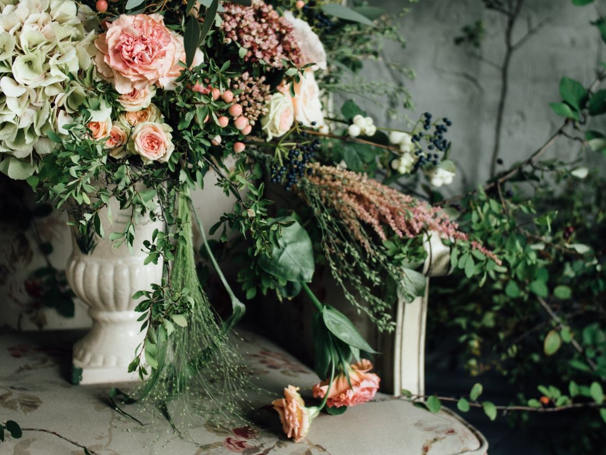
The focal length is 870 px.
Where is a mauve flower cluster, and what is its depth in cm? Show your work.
Location: (382, 208)
Edge pixels: (306, 177), (499, 260)
Size in the image = √((499 − 306)² + (260 − 177)²) = 210 px
True size ≈ 20.9 cm
Distance from the camera = focal length × true size ÷ size in the image = 870 × 20.9 ÷ 210 = 86.6 cm
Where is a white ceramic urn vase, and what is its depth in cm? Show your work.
Location: (112, 295)
Edge pixels: (100, 382), (124, 208)
Size in the image = √((124 − 100)² + (382 − 208)²) = 176 px
True size ≈ 18.0 cm
Distance from the camera = focal length × true size ÷ size in the image = 870 × 18.0 ÷ 176 = 89.0 cm
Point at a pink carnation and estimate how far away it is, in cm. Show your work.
Location: (139, 53)
Edge pixels: (97, 50), (186, 57)
Size in the image = √((186 − 97)² + (57 − 50)²) = 89 px
True size ≈ 7.7 cm
Distance from the camera = focal length × true size ÷ size in the image = 870 × 7.7 ÷ 89 = 75.3 cm
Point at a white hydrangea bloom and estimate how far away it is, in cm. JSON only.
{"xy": [12, 79], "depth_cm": 74.6}
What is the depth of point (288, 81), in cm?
81.5
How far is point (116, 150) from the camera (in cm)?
78.5
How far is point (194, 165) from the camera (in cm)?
80.3
